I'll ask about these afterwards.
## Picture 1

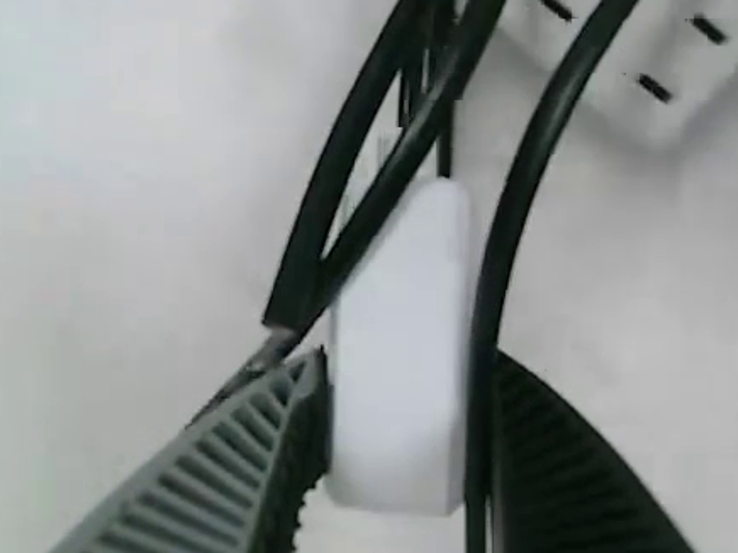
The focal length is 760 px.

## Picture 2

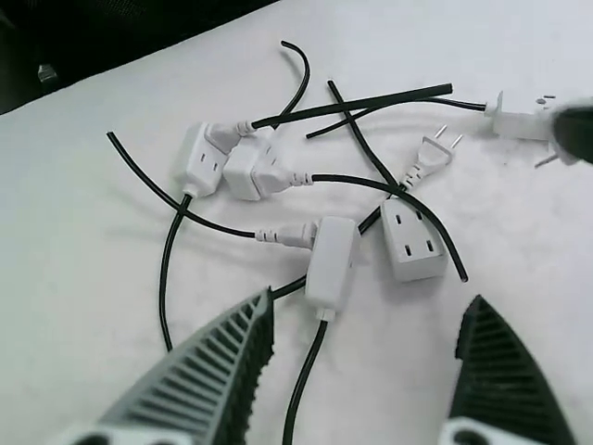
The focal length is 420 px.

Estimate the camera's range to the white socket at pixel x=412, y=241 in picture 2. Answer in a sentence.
The photo places the white socket at pixel x=412, y=241 in picture 2 at a depth of 9.0 inches.
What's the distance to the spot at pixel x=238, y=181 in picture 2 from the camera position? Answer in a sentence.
The range from the camera to the spot at pixel x=238, y=181 in picture 2 is 11.0 inches.
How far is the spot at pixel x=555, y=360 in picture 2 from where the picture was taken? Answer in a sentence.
From the lens, the spot at pixel x=555, y=360 in picture 2 is about 7.9 inches away.
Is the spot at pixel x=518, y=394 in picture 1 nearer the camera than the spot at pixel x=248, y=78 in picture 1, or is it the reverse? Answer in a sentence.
When the spot at pixel x=518, y=394 in picture 1 and the spot at pixel x=248, y=78 in picture 1 are compared by distance to the camera, the closer is the spot at pixel x=518, y=394 in picture 1.
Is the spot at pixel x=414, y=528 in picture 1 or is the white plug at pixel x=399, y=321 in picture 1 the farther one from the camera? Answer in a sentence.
From the camera's viewpoint, the farther of the spot at pixel x=414, y=528 in picture 1 and the white plug at pixel x=399, y=321 in picture 1 is the spot at pixel x=414, y=528 in picture 1.
